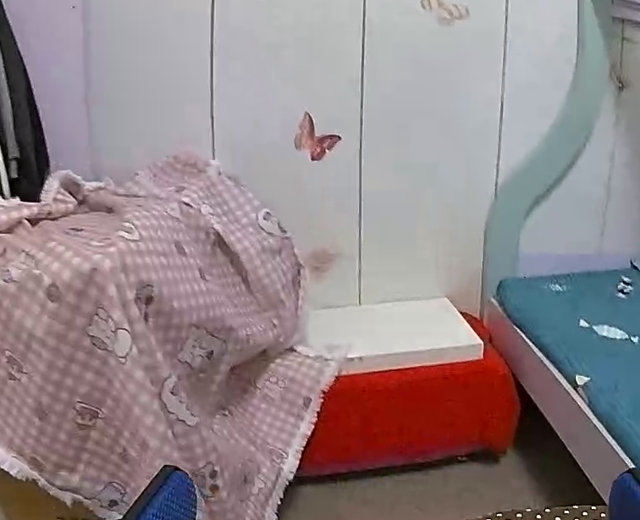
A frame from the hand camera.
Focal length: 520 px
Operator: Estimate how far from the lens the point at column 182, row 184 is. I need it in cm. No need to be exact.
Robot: Estimated at 114 cm.
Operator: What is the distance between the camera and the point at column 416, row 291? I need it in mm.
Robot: Roughly 1547 mm.
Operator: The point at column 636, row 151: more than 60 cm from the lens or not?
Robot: Yes.
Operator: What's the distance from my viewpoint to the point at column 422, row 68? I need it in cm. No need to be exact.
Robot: Somewhere near 134 cm.
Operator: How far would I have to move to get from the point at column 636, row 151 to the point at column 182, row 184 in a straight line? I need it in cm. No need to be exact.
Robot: The distance is about 135 cm.
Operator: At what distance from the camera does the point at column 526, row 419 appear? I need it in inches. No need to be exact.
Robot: Roughly 58 in.
